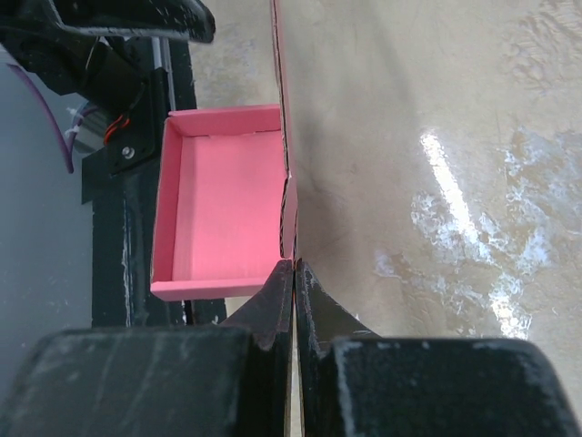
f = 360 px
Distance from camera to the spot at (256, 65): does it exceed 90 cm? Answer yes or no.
no

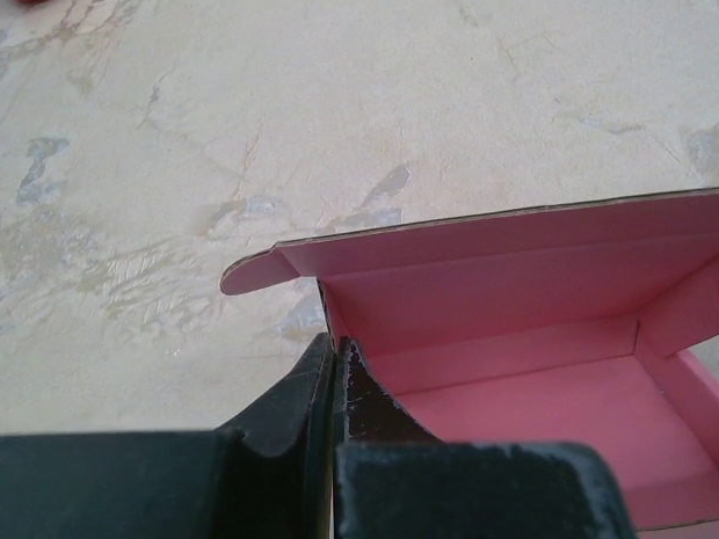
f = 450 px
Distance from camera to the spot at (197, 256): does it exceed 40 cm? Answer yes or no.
no

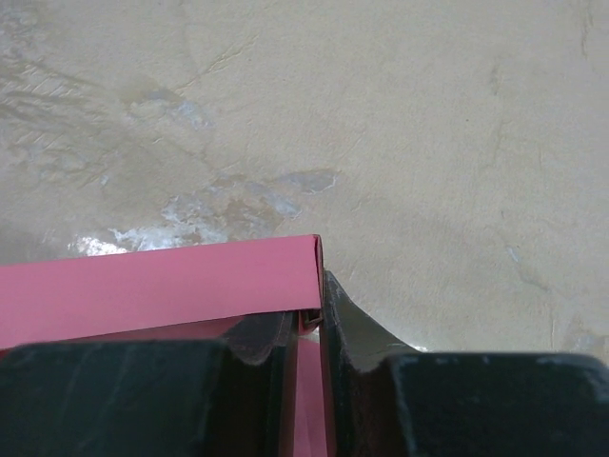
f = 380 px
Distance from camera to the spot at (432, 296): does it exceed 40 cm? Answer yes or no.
no

